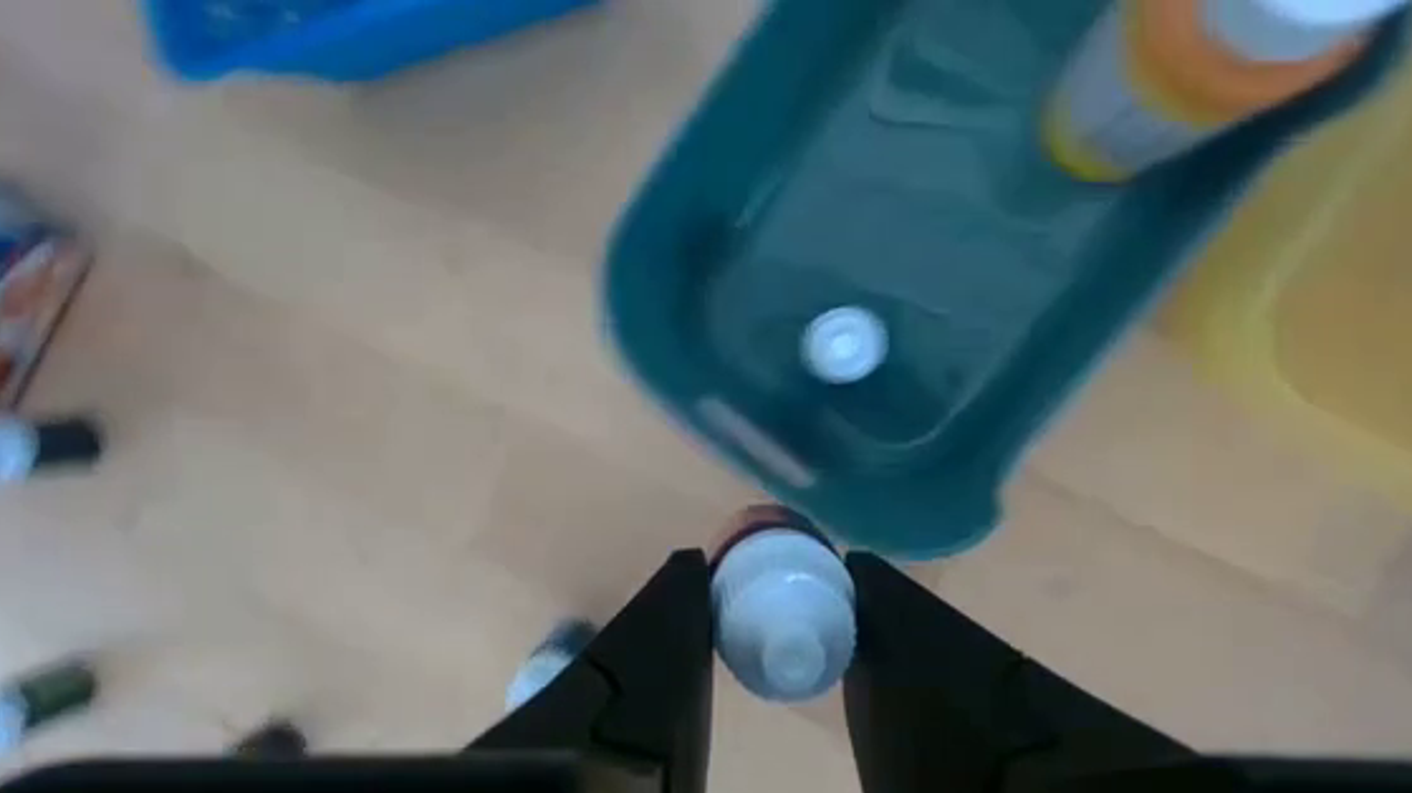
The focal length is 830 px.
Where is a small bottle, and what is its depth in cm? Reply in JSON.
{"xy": [781, 614], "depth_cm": 8.7}
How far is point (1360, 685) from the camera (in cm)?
21.7
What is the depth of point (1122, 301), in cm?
18.6
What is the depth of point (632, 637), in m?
0.079
